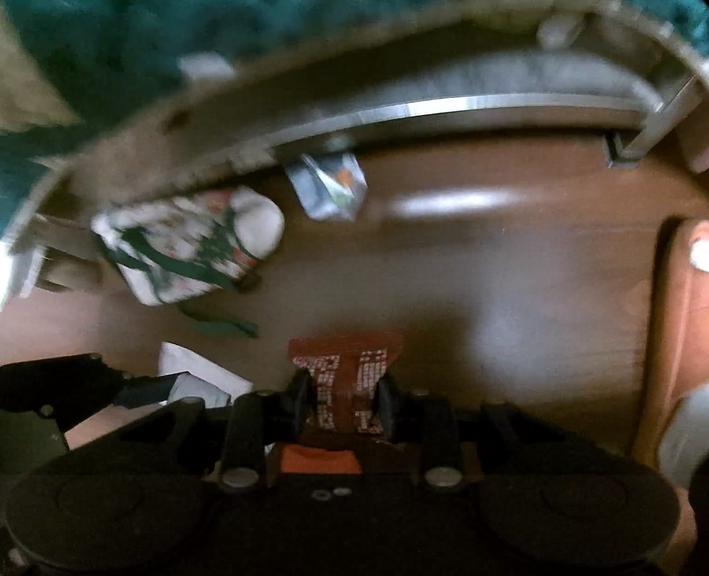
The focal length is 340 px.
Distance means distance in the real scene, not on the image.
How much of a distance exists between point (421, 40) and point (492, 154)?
0.127 meters

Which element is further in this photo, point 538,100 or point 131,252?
point 131,252

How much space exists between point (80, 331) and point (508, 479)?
2.001 feet

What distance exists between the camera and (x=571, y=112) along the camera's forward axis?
0.178 m

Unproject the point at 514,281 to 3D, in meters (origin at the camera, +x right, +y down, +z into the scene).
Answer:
(0.133, -0.006, 0.264)

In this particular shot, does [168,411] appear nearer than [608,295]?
Yes

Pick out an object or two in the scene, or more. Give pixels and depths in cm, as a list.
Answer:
- wooden floor (490, 298): 26.9 cm
- red-brown snack wrapper (346, 367): 12.8 cm

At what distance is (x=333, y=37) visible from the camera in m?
0.112

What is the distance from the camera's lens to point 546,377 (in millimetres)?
251

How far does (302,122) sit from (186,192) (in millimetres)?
138

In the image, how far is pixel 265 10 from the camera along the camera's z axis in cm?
8.5

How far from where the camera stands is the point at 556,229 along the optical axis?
25.4cm

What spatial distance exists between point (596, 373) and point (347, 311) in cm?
23.2

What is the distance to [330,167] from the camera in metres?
0.281

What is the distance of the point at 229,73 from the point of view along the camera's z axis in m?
0.122

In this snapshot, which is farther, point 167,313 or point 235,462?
point 167,313

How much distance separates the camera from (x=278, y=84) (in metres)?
0.209

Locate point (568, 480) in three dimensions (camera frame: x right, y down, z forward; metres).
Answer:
(0.040, 0.036, 0.048)
